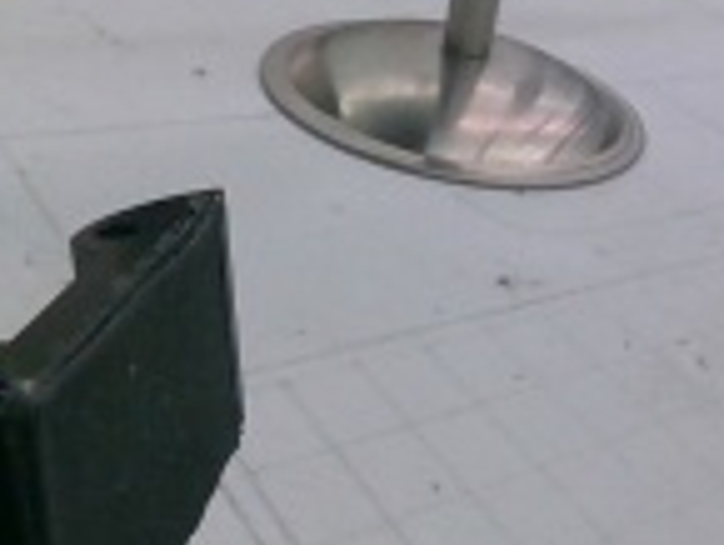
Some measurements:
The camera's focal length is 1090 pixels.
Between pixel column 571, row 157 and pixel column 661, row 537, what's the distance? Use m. Roughly 0.181 meters
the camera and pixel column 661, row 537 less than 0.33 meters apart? Yep
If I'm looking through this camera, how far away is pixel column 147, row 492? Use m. Roughly 0.082 meters
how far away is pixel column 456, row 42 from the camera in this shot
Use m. Roughly 0.402 meters
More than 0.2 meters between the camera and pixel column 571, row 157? Yep
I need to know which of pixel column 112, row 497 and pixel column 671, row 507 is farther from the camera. Pixel column 671, row 507
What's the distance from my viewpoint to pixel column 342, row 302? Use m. Roughly 0.290 meters
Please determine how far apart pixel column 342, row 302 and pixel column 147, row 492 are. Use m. Roughly 0.209 meters
